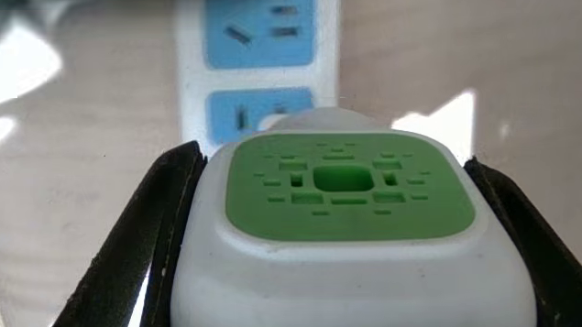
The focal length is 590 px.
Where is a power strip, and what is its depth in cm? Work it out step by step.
Location: (287, 11)
Opposite edges: (176, 32), (339, 24)
Span in pixels = sqrt((339 - 176)^2 + (32 - 24)^2) = 163 px
Physical span ≈ 6.0 cm
Depth = focal length * physical span / span in pixels = 590 * 6.0 / 163 = 21.7 cm
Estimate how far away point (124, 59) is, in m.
0.210
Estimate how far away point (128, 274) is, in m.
0.089
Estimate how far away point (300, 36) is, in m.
0.210
